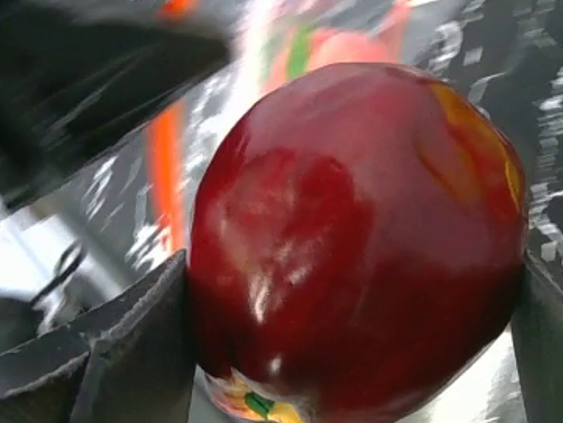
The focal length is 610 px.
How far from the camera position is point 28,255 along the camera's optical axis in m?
0.739

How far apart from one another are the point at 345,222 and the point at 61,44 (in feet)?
0.462

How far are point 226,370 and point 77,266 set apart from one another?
0.581 m

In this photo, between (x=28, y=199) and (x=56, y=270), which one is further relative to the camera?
(x=56, y=270)

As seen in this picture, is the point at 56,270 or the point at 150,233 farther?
the point at 56,270

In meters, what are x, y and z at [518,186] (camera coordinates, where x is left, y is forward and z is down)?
(-0.053, 0.131, -0.005)

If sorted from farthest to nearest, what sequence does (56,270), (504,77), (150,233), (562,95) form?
(56,270) → (150,233) → (504,77) → (562,95)

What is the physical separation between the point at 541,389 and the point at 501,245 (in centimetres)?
2.9

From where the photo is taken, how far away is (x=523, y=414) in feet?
1.119

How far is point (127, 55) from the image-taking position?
224 millimetres

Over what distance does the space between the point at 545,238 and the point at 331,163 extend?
27.7 centimetres

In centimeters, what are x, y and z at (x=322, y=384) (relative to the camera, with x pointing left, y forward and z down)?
(-0.8, 11.4, 3.2)

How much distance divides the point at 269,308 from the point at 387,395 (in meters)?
0.029

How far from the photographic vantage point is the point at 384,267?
109mm

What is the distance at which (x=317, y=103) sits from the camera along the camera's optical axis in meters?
0.122

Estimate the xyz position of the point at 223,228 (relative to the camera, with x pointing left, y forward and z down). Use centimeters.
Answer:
(1.1, 11.9, 0.3)

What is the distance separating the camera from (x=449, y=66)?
1.330 feet

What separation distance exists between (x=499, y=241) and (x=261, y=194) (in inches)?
1.94

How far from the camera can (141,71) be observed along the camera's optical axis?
0.231 meters

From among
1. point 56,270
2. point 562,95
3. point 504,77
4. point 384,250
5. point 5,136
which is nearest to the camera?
point 384,250

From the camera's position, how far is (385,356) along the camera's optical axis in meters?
0.113

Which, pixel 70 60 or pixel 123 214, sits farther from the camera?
pixel 123 214

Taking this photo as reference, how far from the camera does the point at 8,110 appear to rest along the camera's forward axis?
20.0 cm
